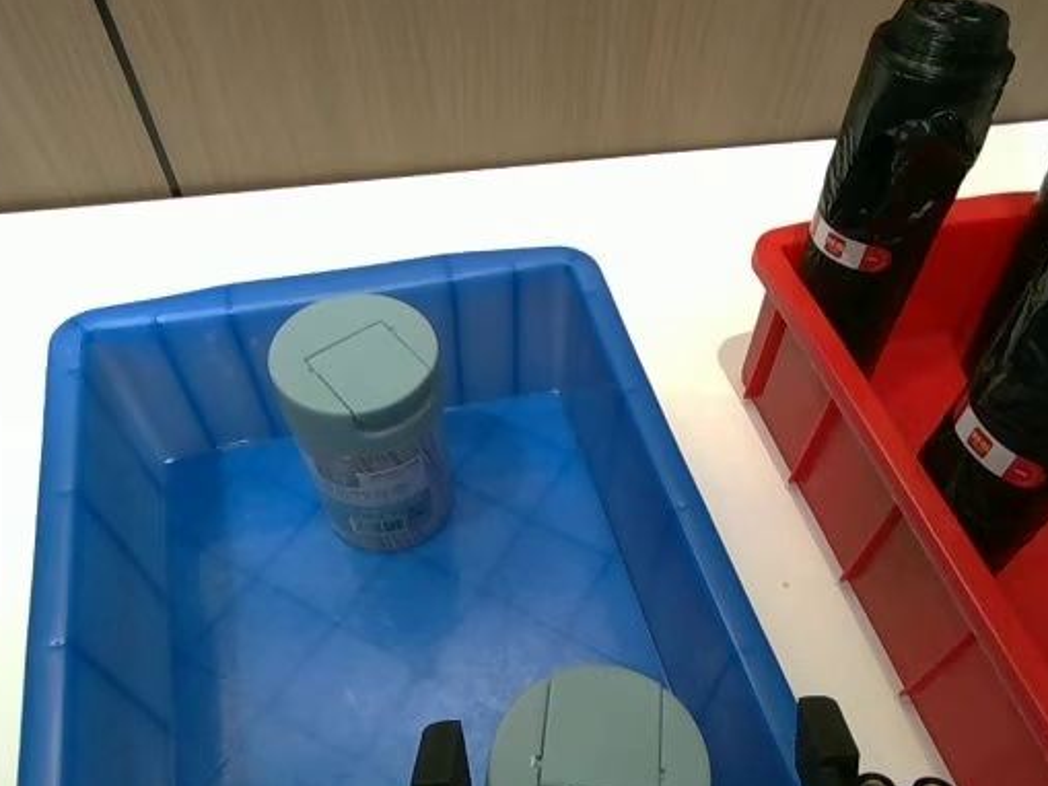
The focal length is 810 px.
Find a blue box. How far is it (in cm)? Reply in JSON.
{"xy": [122, 667], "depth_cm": 22.1}
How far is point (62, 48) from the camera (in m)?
0.325
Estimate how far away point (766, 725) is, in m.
0.197
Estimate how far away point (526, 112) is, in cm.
41.2
